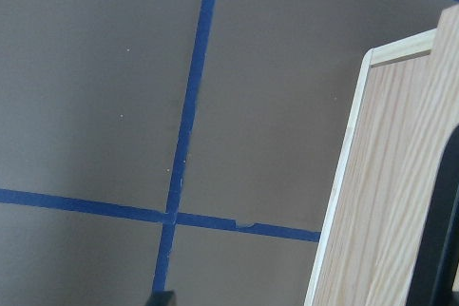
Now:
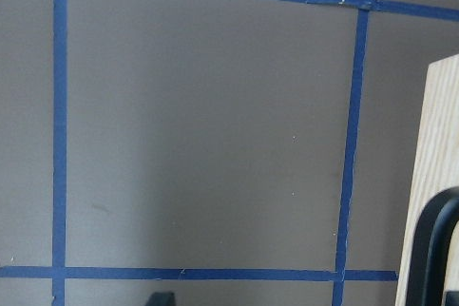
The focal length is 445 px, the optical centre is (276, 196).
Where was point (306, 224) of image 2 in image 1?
[135, 154]
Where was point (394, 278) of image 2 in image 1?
[233, 228]
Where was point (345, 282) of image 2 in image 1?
[176, 226]
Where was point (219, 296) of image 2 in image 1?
[20, 223]
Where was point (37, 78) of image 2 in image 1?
out of view
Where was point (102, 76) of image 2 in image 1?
out of view
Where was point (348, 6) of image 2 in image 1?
out of view
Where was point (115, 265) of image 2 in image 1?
out of view
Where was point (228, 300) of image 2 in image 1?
[32, 230]
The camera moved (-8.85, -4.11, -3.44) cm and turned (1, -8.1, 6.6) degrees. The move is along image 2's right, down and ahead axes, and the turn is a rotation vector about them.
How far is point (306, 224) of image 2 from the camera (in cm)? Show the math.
Match in image 1: (135, 154)
Lens distortion: small
Corrected for the turn = (135, 154) rotated by (-1, 8.1, -6.6) degrees = (198, 175)
Shift in x = 198 − 306 = -108 px
Pixels from centre = 198 − 276 = -78 px
Depth = (focal length × move right − pixels from centre × move ahead) / shift = (445 × (-8.85) − (-78) × (-3.44)) / (-108) = (-3938.25 − 268.32) / (-108) = -4206.57 / (-108) = 38.9 cm
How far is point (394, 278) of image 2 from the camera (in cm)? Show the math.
Match in image 1: (233, 228)
Lens distortion: small
Corrected for the turn = (233, 228) rotated by (-1, 8.1, -6.6) degrees = (300, 237)
Shift in x = 300 − 394 = -94 px
Pixels from centre = 300 − 276 = 24 px
Depth = (focal length × move right − pixels from centre × move ahead) / shift = (445 × (-8.85) − 24 × (-3.44)) / (-94) = (-3938.25 − (-82.56)) / (-94) = -3855.69 / (-94) = 41.0 cm
